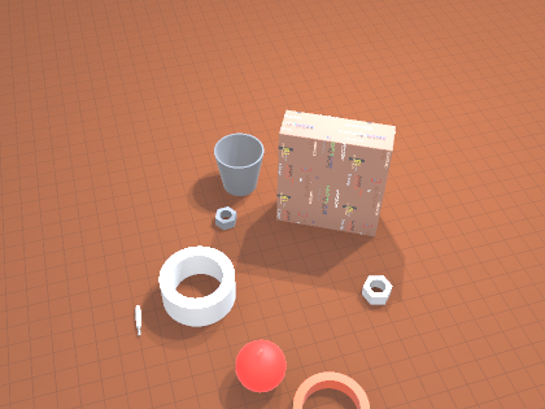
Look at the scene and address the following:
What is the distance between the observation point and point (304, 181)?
3.378 ft

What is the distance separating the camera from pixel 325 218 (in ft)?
3.562

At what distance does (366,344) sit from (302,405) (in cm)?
13.3

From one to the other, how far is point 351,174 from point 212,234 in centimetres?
25.4

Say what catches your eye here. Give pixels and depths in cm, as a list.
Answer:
- cup (239, 156): 116.1 cm
- box (332, 172): 100.2 cm

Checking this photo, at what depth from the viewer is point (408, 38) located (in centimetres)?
146.2

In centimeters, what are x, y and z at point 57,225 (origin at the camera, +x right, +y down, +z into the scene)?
(-35.3, 3.4, 110.1)

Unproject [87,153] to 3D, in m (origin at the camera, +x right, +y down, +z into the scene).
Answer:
(-0.335, -0.092, 1.211)

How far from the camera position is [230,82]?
135.1 centimetres

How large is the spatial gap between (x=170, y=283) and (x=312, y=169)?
0.269 metres

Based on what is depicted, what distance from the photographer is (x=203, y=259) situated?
1011mm

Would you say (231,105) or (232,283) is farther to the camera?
(231,105)

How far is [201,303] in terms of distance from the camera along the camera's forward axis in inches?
37.39

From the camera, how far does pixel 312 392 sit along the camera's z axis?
0.912 m

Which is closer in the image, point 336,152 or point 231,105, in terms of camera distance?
point 336,152

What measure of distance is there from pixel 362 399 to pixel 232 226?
359 mm

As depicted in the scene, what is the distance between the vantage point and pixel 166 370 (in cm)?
93.4

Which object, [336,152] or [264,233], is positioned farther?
[264,233]
